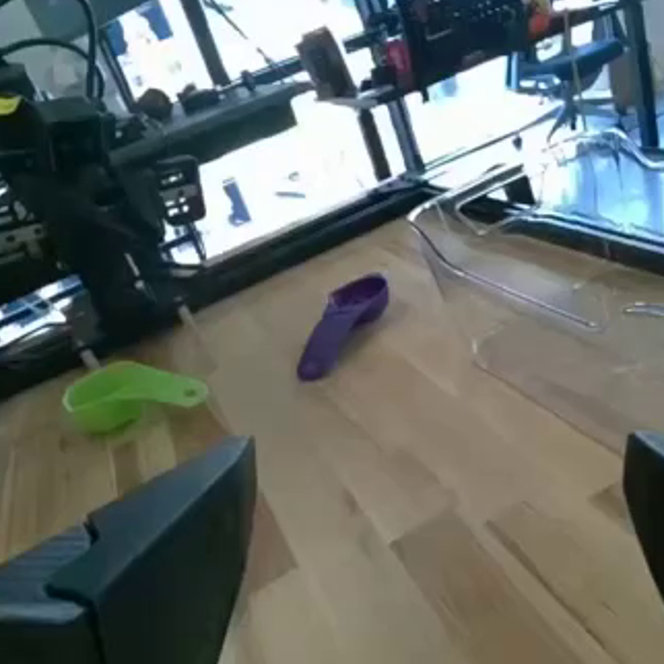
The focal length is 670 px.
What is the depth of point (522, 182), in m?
0.725
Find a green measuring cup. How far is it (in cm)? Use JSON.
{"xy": [108, 396], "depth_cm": 52.7}
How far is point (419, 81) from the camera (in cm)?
252.7
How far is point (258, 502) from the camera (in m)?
0.405
